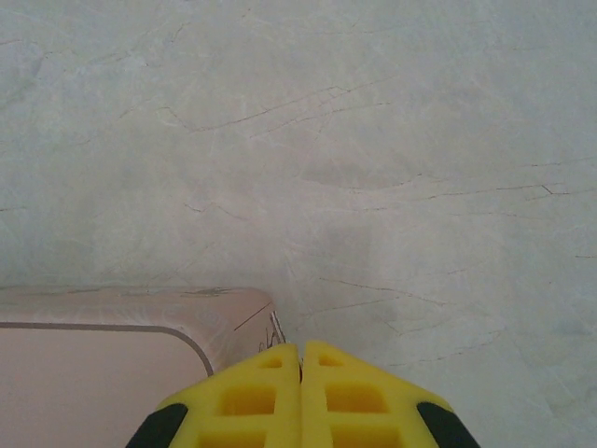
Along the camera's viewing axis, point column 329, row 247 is 16.9 cm out.
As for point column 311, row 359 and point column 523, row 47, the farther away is point column 523, row 47.
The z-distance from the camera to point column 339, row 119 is 17.3 cm.
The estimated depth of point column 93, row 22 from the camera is 19.1 cm.
